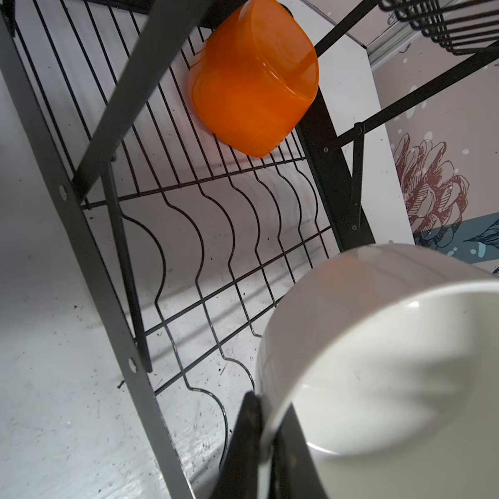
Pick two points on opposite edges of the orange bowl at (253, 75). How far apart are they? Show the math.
Actual size ≈ 12.0 cm
Edge pixels: (208, 128), (302, 29)
Size in pixels = √((302 - 208)² + (128 - 29)²) = 137 px
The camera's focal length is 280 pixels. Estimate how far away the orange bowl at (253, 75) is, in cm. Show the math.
Distance = focal length × actual size / size in pixels = 280 × 12.0 / 137 = 24.5 cm
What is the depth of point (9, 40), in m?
0.146
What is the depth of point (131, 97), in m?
0.088
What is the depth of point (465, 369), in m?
0.129
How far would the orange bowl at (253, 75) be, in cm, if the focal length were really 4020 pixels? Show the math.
Distance = focal length × actual size / size in pixels = 4020 × 12.0 / 137 = 352.1 cm
